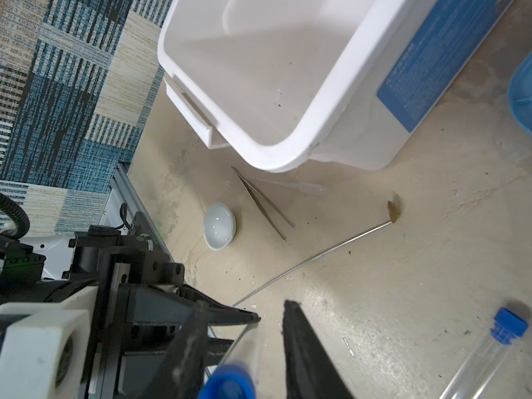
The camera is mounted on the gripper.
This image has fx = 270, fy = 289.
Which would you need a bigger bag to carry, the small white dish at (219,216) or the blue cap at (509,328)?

The small white dish

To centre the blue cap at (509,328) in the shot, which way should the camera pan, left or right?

Right

